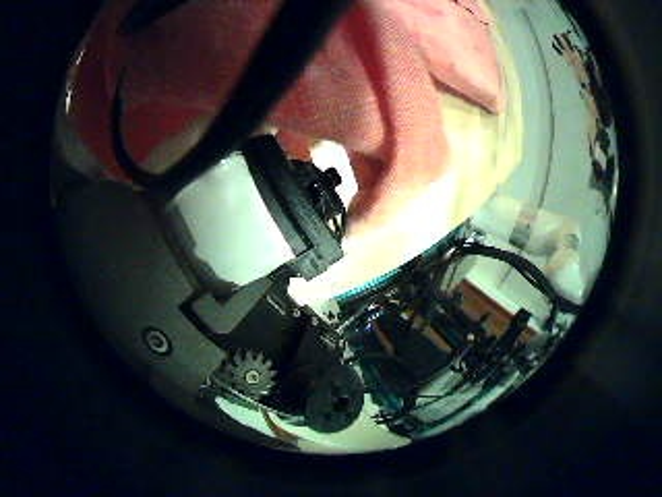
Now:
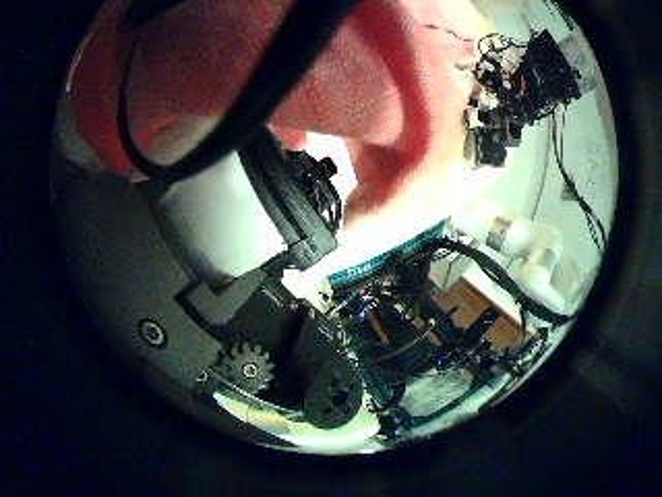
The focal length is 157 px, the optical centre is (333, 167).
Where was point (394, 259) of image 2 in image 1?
[411, 266]
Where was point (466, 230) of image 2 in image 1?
[487, 230]
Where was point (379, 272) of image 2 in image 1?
[394, 283]
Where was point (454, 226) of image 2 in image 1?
[473, 227]
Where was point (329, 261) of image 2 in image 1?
[343, 281]
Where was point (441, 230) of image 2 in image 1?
[459, 233]
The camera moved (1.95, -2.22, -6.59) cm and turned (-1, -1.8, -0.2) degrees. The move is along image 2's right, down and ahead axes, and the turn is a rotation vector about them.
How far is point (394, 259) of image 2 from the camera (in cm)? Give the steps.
Match in image 1: (411, 266)
Lens distortion: too large to triangulate
Estimated depth ~ 31.6 cm
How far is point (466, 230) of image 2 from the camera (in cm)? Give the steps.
Match in image 1: (487, 230)
Lens distortion: too large to triangulate
Estimated depth ~ 29.4 cm
